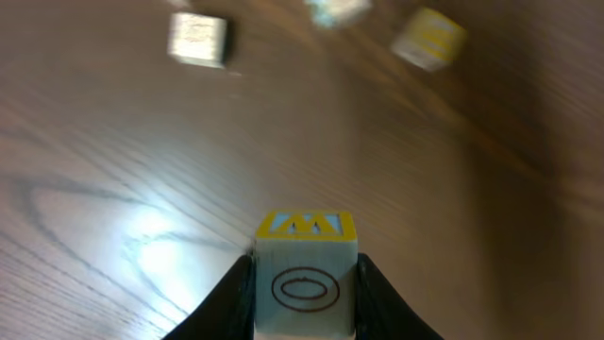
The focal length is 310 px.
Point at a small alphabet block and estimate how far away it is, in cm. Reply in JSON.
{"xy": [307, 248], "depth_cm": 8.4}
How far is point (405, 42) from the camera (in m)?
0.240
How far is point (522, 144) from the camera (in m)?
0.283
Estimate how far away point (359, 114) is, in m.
0.265
